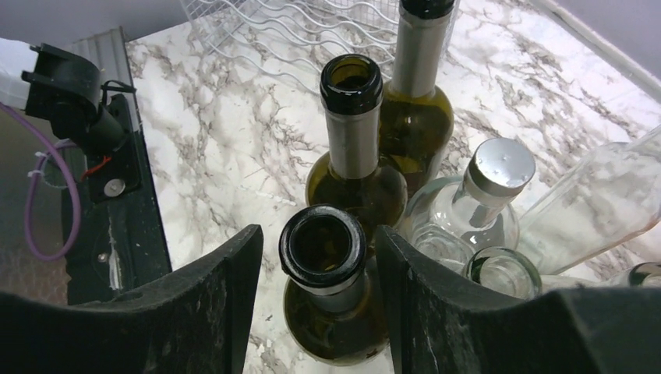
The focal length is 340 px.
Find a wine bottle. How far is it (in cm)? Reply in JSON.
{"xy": [356, 183], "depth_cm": 21.1}
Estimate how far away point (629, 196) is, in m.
0.209
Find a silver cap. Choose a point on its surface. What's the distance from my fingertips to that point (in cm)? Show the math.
Where the fingertips would meet: at (320, 232), depth: about 14.9 cm
Silver cap: at (501, 167), depth: about 18.6 cm
Forward = object depth - fingertip depth = 18.6 - 14.9 = 3.7 cm
Right of the fingertips: about 9.8 cm
Down from the fingertips: about -3.1 cm
Total distance = sqrt(forward^2 + right^2 + down^2) = sqrt(3.7^2 + 9.8^2 + (-3.1)^2) = 10.9 cm
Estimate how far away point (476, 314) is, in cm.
4.8
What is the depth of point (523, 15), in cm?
58.8
